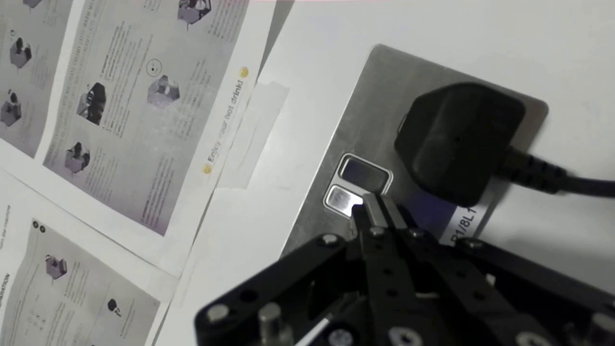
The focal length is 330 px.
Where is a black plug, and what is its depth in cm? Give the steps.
Location: (462, 120)
Edges: (429, 192), (479, 84)
Size in pixels = sqrt((479 - 429)^2 + (192 - 84)^2) = 119 px
True size ≈ 4.9 cm
Depth = focal length * true size / size in pixels = 330 * 4.9 / 119 = 13.6 cm
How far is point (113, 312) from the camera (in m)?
0.23
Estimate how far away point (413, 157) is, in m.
0.15
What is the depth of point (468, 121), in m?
0.14
